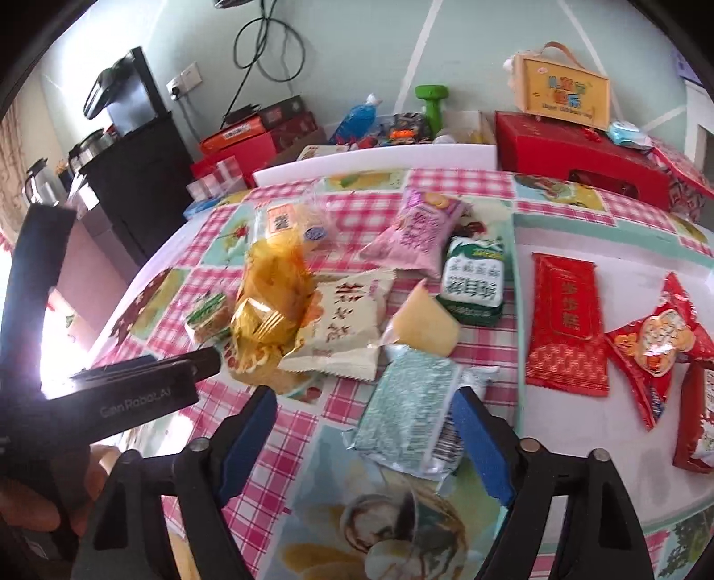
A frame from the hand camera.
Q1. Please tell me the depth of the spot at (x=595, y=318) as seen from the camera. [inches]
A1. Somewhere near 5.3 in.

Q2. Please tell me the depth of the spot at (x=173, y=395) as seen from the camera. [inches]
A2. Somewhere near 3.7 in.

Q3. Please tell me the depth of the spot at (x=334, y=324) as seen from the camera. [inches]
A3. Somewhere near 6.8 in.

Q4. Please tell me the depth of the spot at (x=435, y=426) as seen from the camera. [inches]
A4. Somewhere near 4.5 in.

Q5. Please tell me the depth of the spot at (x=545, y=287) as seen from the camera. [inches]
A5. Somewhere near 6.3 in.

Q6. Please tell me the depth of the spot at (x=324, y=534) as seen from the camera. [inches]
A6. Somewhere near 4.4 in.

